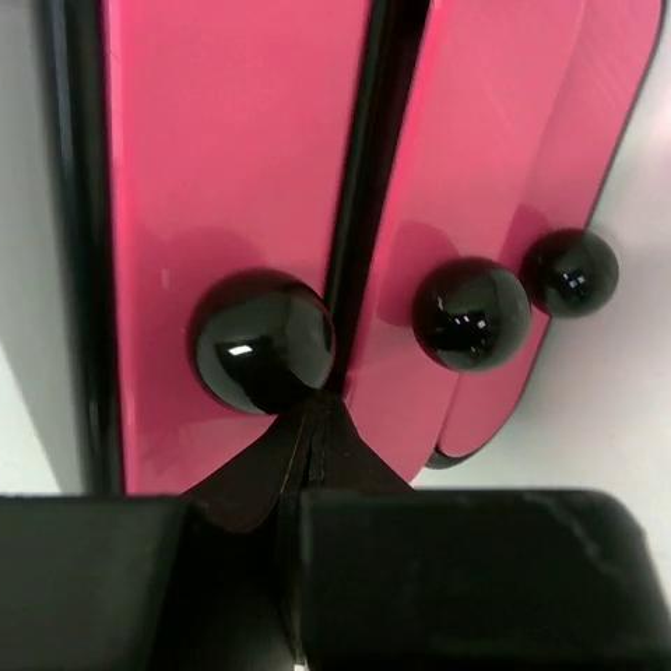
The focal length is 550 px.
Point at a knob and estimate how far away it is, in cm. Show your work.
Position in the image: (262, 338)
Edges: (262, 270), (262, 413)
Span in the image = 413 - 270 = 143 px
Real span ≈ 2.9 cm
Depth = focal length · real span / span in the image = 550 · 2.9 / 143 = 11.2 cm
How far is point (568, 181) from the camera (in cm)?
17.5
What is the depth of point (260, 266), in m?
0.115
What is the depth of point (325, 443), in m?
0.104
